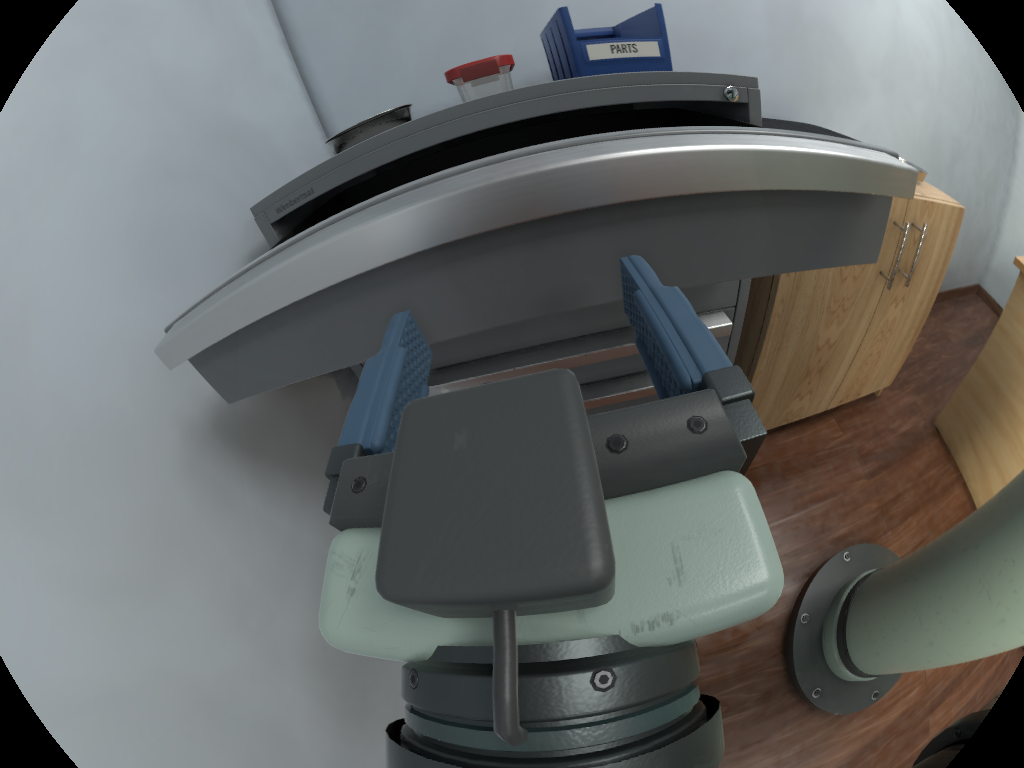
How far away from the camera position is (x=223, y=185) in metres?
0.34

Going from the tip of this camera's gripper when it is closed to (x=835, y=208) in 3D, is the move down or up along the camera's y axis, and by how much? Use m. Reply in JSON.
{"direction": "up", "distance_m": 0.090}

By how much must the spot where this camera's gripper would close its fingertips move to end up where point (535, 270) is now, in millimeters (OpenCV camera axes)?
(11, -32, 42)

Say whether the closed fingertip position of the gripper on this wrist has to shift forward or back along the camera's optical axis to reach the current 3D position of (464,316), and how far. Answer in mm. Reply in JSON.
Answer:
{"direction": "forward", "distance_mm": 64}

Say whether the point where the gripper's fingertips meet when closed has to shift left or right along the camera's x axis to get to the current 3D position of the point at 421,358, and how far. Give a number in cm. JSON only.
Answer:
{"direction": "left", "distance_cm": 4.4}

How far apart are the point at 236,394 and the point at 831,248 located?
1.723 ft

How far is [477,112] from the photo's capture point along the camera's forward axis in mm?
294

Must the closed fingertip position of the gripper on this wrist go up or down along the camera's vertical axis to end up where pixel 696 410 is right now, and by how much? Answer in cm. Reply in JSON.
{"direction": "down", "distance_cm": 4.0}

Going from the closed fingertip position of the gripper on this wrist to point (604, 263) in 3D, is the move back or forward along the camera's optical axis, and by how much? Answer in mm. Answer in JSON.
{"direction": "forward", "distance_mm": 39}

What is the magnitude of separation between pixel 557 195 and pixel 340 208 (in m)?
0.54

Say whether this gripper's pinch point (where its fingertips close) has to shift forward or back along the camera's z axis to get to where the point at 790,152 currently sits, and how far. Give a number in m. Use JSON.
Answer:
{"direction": "back", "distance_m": 0.049}

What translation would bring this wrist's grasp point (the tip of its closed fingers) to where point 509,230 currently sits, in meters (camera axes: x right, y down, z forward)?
(-0.004, -0.049, 0.023)

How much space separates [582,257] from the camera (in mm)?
191

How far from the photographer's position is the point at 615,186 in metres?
0.13

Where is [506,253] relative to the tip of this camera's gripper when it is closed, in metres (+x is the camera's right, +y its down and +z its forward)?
(-0.006, -0.039, 0.034)

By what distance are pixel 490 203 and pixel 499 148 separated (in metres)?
0.46

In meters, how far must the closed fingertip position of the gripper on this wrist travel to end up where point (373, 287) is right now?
0.10

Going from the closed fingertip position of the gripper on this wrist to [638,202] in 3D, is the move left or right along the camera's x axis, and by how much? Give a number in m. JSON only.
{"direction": "right", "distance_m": 0.066}

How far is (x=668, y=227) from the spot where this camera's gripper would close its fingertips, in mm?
107

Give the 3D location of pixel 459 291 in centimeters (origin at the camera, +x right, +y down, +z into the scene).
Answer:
(-3.2, -5.6, 20.5)
